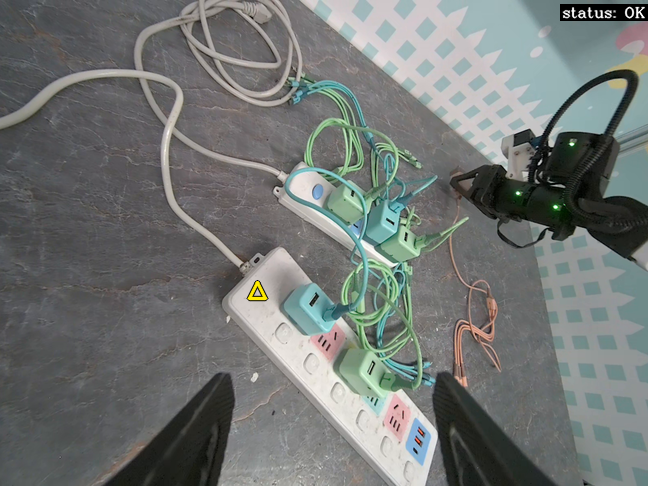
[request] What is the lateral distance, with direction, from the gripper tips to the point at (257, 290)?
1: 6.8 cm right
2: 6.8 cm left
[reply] 2
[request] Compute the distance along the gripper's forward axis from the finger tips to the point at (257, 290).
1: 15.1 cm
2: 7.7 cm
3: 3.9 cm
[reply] 1
